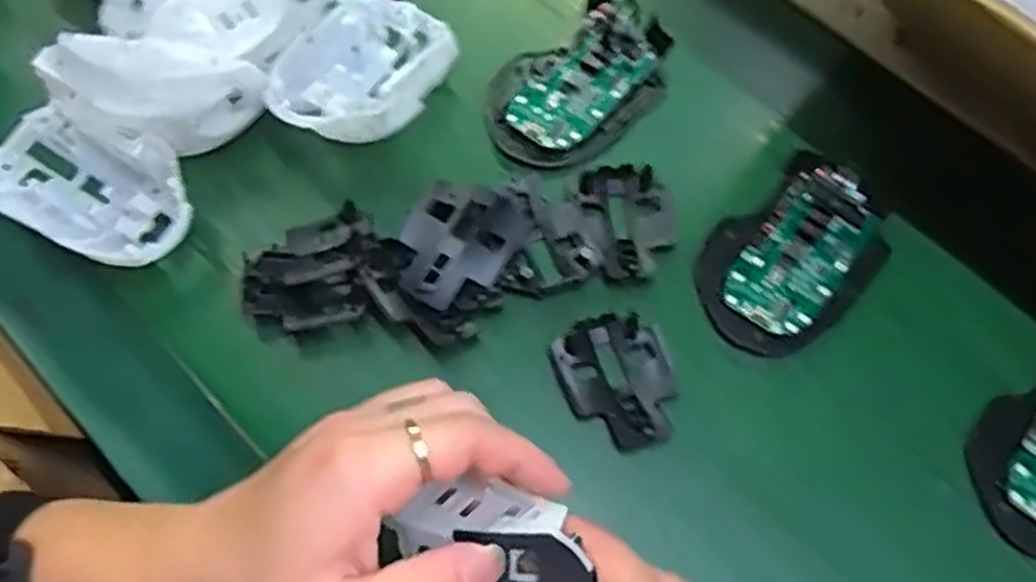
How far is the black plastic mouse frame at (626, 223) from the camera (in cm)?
41.9
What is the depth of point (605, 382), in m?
0.38
